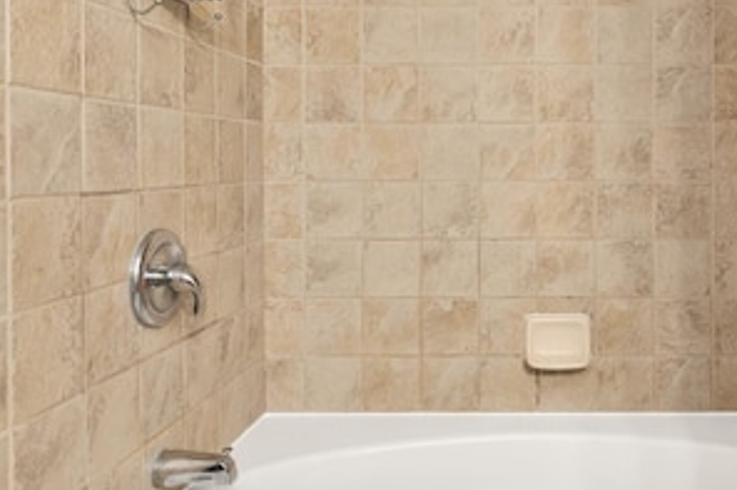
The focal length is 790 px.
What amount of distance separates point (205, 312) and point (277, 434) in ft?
1.33

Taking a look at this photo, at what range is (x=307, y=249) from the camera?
2.00m

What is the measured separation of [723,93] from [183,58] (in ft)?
3.94

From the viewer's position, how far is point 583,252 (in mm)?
1865

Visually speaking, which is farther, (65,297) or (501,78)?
(501,78)

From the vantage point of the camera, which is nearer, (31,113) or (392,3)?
(31,113)

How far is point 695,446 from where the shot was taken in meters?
1.70

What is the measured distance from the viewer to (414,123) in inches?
75.5

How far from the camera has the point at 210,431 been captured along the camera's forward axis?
1709 millimetres

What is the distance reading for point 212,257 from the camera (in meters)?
1.70

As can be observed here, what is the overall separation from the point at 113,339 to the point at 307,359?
76 cm

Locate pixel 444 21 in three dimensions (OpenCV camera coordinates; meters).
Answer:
(0.18, -0.54, 1.88)

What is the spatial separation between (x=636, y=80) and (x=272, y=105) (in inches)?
34.7

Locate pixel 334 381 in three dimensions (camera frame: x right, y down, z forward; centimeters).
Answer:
(-7, 33, 202)

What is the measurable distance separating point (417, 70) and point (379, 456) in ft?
2.91

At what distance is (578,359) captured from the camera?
1852 millimetres

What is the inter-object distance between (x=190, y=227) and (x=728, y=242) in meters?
1.20

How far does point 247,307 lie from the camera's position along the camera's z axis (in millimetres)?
1906

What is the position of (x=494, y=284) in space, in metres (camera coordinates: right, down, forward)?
(0.31, 0.10, 1.91)

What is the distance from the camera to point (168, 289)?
1.45 metres

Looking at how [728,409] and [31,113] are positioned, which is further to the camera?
[728,409]
